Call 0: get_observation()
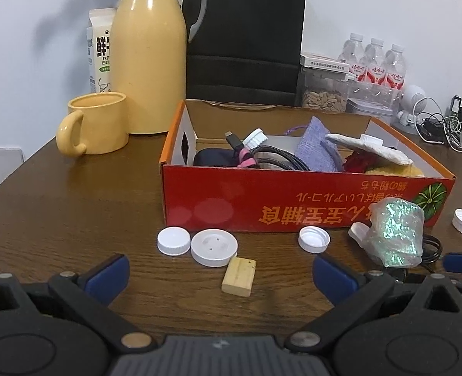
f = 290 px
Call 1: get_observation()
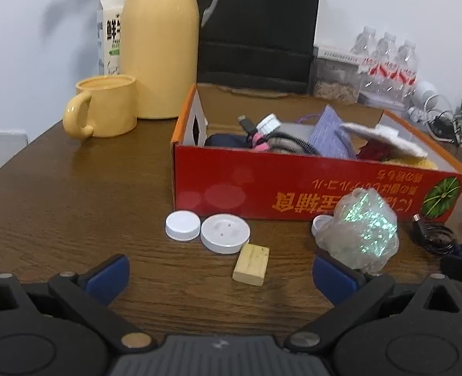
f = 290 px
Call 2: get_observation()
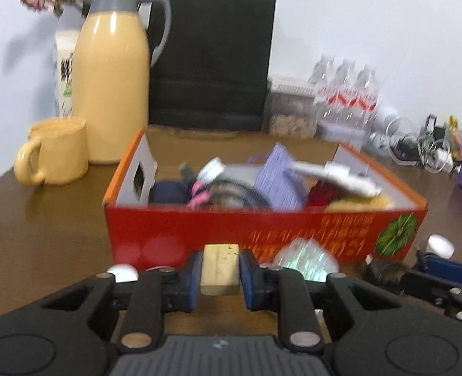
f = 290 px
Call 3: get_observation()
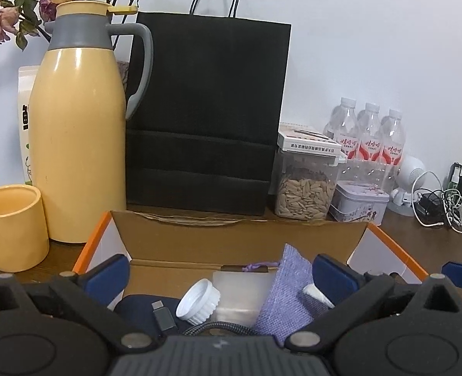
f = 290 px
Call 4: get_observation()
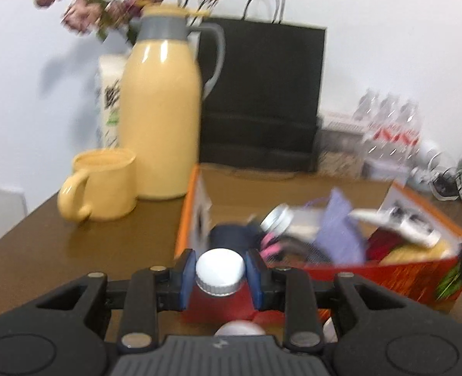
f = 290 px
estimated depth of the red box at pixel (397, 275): 8.5 inches.
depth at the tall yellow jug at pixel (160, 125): 16.4 inches.
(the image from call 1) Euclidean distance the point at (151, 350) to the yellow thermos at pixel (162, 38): 17.6 inches.
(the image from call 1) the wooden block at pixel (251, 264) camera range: 7.9 inches.
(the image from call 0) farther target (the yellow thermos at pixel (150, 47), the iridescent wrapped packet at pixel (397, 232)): The yellow thermos.
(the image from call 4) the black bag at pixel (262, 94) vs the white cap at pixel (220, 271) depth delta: 16.3 inches.
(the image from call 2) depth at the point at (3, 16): 19.6 inches.
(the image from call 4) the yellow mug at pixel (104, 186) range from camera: 14.2 inches.
